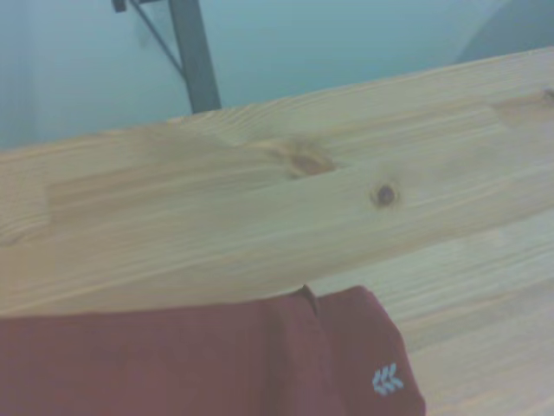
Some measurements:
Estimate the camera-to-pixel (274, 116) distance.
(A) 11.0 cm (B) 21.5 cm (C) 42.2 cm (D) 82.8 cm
(C) 42.2 cm
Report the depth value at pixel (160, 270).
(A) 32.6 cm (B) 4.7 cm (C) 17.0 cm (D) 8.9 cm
(A) 32.6 cm
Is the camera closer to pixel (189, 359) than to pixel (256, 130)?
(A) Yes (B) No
(A) Yes
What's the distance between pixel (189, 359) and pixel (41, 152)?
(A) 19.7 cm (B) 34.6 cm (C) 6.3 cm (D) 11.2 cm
(A) 19.7 cm
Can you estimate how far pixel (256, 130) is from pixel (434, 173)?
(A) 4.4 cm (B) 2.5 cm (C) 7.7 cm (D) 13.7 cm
(D) 13.7 cm
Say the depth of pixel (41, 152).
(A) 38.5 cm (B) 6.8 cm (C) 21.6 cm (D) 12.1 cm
(A) 38.5 cm
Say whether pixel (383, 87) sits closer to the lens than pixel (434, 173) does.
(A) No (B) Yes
(A) No
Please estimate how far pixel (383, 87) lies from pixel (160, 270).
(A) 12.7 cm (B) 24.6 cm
(B) 24.6 cm
